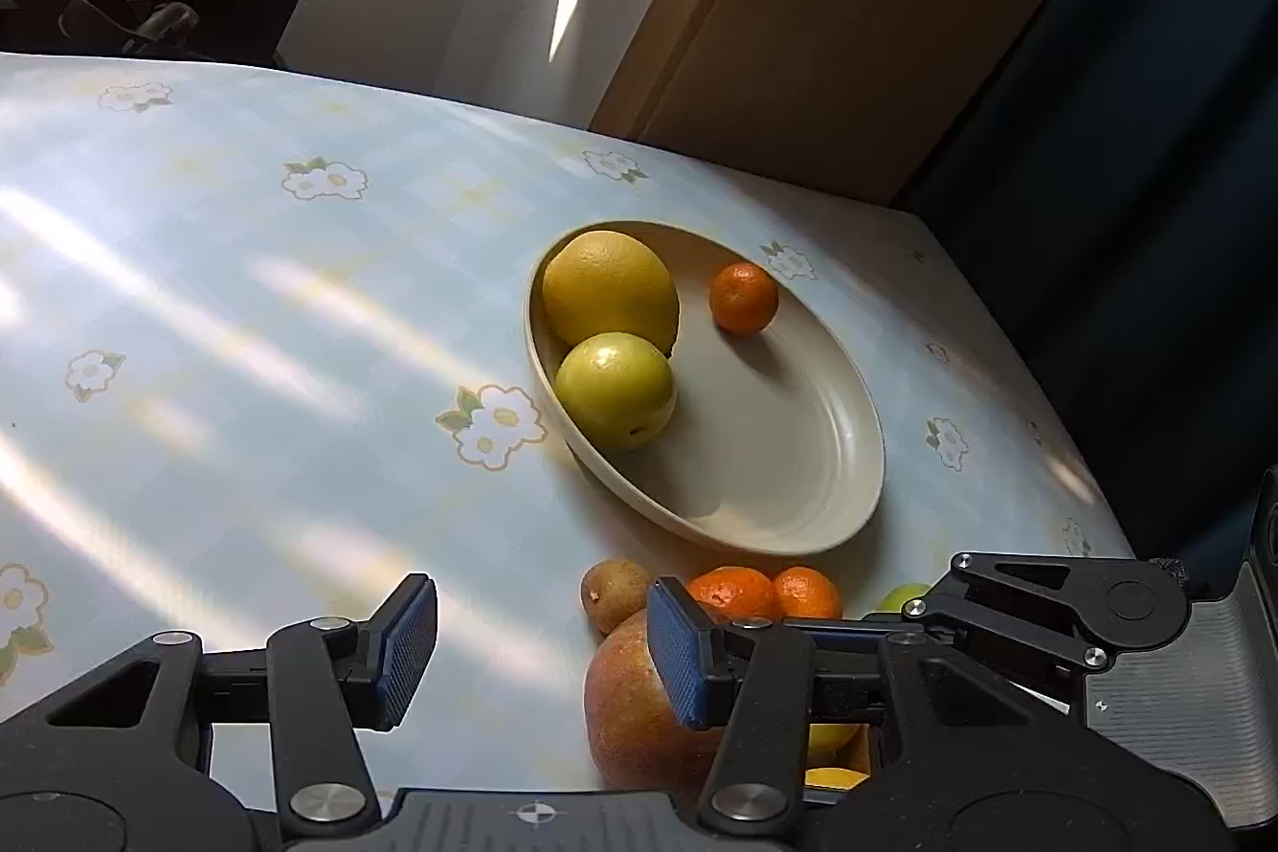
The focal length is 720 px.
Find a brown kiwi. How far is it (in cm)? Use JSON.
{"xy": [615, 594], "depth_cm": 23.8}
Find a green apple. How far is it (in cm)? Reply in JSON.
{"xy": [616, 390], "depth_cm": 26.6}
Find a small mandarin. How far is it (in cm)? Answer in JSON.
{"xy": [744, 297], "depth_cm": 36.3}
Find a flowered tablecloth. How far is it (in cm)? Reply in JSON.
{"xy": [122, 349], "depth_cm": 24.1}
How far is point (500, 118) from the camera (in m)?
0.45
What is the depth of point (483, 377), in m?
0.30
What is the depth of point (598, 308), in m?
0.29
